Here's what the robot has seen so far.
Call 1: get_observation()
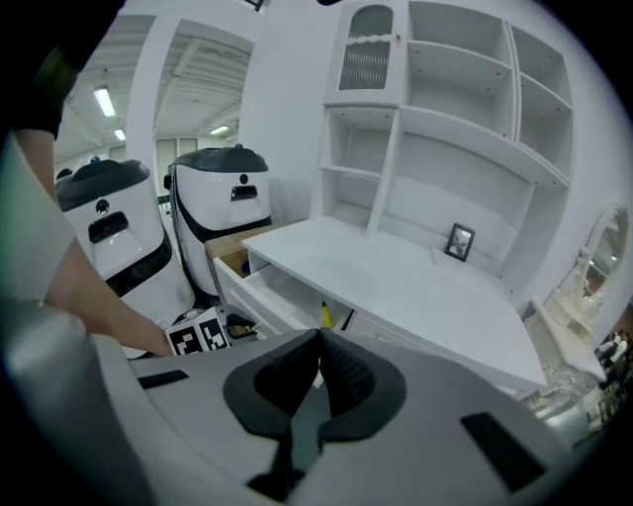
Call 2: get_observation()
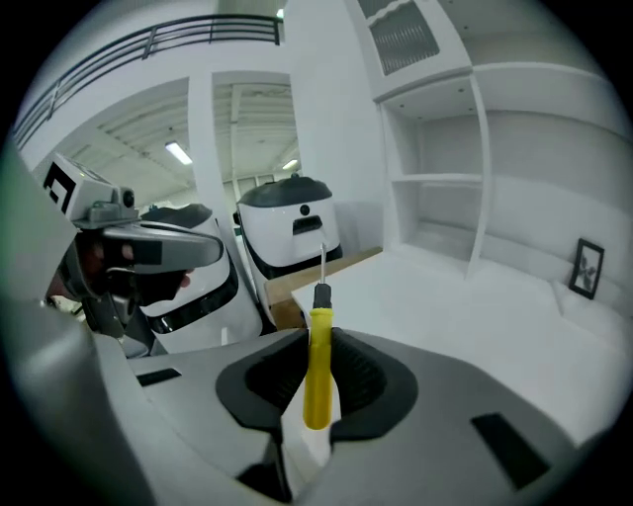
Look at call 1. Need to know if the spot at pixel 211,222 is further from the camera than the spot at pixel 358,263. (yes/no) yes
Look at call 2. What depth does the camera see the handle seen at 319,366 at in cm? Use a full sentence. The handle seen at 319,366 lies at roughly 9.8 cm from the camera.
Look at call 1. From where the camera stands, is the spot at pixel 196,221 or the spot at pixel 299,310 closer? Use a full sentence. When the spot at pixel 196,221 and the spot at pixel 299,310 are compared by distance to the camera, the closer is the spot at pixel 299,310.
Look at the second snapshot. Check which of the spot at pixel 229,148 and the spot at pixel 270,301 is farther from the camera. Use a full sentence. Between the spot at pixel 270,301 and the spot at pixel 229,148, the one that lies farther from the camera is the spot at pixel 229,148.
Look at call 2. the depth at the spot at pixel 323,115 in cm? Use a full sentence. The spot at pixel 323,115 lies at roughly 89.4 cm from the camera.
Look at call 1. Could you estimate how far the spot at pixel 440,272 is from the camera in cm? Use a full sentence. Judging by eye, the spot at pixel 440,272 is 45.8 cm from the camera.
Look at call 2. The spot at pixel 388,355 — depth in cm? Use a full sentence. The z-distance from the camera to the spot at pixel 388,355 is 6.6 cm.
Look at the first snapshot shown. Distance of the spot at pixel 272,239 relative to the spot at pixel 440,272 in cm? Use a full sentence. Going straight from the spot at pixel 440,272 to the spot at pixel 272,239 covers 60.9 cm.
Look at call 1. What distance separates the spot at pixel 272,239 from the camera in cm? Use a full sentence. Looking through the camera, the spot at pixel 272,239 is about 49.0 cm away.
